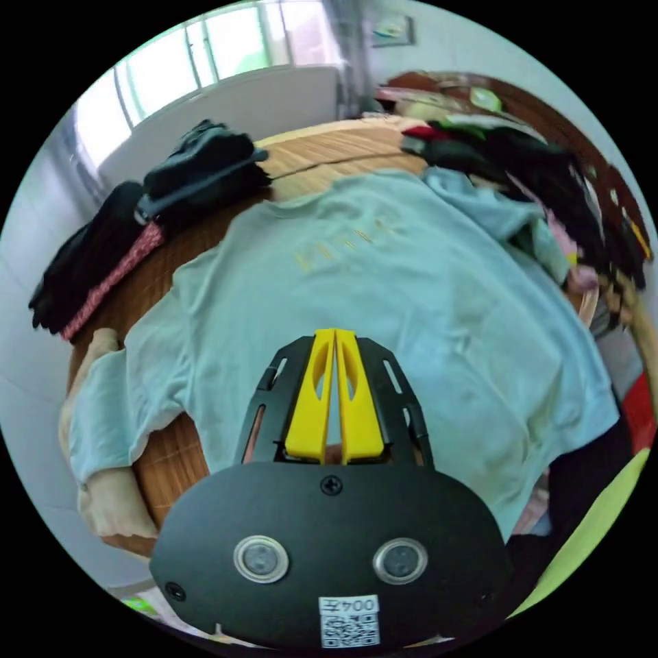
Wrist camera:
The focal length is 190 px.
the surface at (472,462) range from camera ... 168 millimetres.
the surface at (268,344) range from camera ... 266 millimetres.
the surface at (282,409) range from camera ... 73 millimetres.
